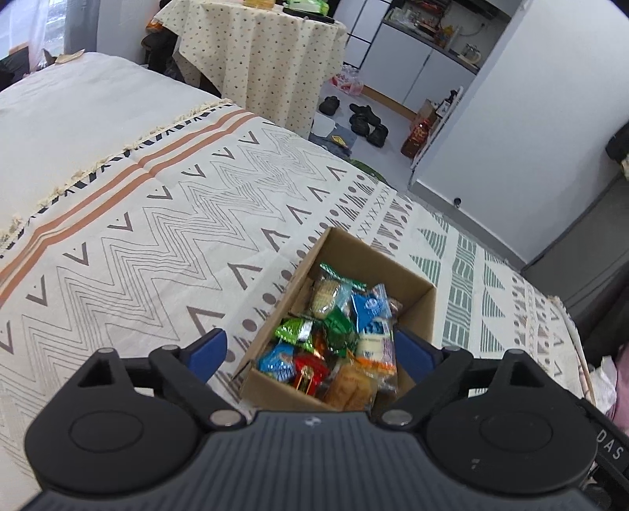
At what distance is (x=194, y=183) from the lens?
443 mm

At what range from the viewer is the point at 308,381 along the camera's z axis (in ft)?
0.878

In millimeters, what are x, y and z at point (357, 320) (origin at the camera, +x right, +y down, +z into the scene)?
(53, 69, 328)

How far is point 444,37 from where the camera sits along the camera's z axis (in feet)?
6.437

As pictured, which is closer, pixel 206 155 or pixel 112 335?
pixel 112 335

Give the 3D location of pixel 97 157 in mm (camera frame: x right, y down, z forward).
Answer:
(-385, -184, 396)

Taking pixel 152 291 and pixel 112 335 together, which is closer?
pixel 112 335

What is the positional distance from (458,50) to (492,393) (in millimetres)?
3123

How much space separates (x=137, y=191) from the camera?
392 millimetres

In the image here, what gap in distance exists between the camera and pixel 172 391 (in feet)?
0.227

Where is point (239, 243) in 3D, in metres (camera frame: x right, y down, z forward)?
(-0.099, -0.023, 0.393)

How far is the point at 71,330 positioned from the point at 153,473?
0.320 meters

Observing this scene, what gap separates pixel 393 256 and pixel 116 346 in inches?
17.09

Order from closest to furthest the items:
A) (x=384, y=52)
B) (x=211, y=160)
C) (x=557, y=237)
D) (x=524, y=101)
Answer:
1. (x=211, y=160)
2. (x=524, y=101)
3. (x=557, y=237)
4. (x=384, y=52)

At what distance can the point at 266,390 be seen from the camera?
212 mm

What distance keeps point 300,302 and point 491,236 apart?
60.91 inches

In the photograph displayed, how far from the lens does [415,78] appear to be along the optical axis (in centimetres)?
205.1

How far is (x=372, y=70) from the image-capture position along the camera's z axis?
218.0cm

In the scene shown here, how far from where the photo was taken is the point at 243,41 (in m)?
0.564

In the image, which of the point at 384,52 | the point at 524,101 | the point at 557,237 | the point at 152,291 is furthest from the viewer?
the point at 384,52

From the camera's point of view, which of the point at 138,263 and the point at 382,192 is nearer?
the point at 138,263

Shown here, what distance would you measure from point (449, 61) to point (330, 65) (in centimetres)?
183.2

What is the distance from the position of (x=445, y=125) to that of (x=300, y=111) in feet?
3.192
